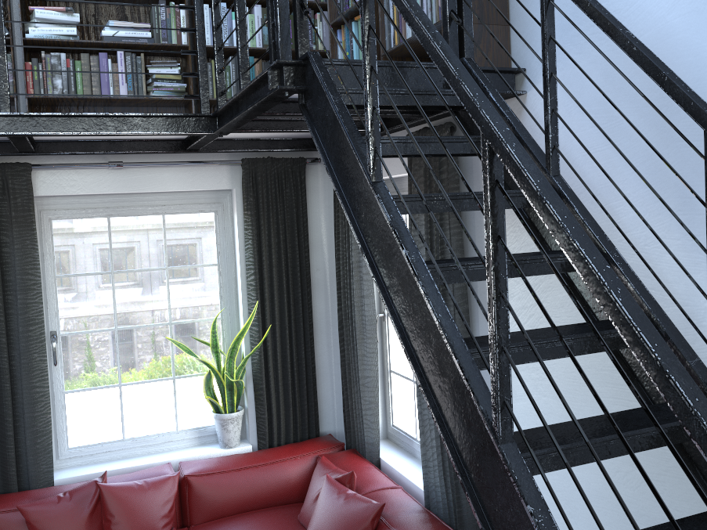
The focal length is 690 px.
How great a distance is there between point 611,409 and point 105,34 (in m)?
3.11

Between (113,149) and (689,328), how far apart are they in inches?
125

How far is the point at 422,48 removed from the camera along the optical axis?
9.57 ft

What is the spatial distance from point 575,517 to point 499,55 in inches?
67.1

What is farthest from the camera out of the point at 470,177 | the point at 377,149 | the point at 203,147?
the point at 203,147

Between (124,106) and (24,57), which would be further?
(124,106)

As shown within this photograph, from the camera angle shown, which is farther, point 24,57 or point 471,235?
point 24,57

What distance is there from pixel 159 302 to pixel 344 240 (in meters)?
1.22

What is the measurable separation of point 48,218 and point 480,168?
255 centimetres

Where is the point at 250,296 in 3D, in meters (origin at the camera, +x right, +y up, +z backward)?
(-0.63, -0.19, -4.27)

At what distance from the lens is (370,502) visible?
326cm

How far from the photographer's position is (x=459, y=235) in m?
2.97

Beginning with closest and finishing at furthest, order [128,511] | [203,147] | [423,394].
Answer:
[423,394]
[128,511]
[203,147]

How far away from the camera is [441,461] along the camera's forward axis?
320 cm

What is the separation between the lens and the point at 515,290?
2718mm

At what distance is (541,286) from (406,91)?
35.0 inches

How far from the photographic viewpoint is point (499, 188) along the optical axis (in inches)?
50.0

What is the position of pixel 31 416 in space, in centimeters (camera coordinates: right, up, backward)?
(-175, -83, -380)

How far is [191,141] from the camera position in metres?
4.02

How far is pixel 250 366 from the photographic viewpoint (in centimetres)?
436

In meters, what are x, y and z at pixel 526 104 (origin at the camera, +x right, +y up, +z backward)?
(0.64, 0.60, -2.56)

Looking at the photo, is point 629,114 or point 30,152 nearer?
point 629,114

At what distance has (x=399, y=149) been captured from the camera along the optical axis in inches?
80.3
